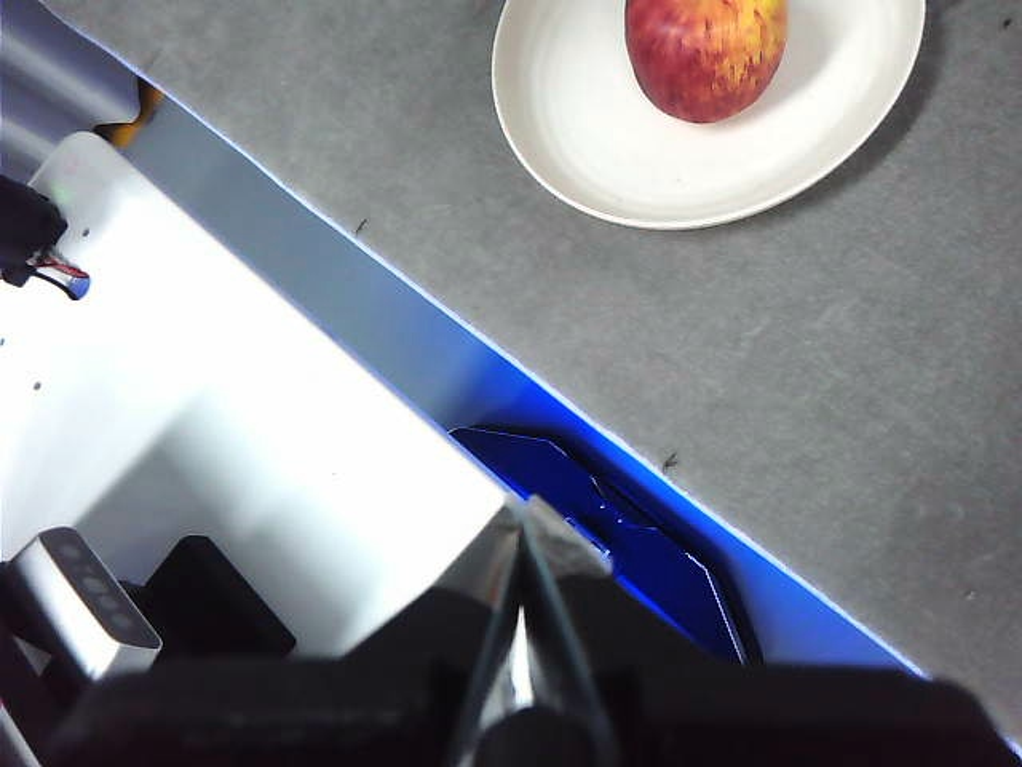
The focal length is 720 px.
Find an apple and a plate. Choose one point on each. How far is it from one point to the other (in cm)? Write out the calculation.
Apple: pixel (705, 56), depth ≈ 30.1 cm
Plate: pixel (633, 166), depth ≈ 36.2 cm
Offset in the image plane ≈ 3.4 cm
Depth offset = 36.2 - 30.1 = 6.1 cm
Distance = √(offset in the image plane² + depth offset²) = √(3.4² + 6.1²) = 7.0 cm
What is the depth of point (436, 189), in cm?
39.7
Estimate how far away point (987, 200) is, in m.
0.309
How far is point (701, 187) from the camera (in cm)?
34.9
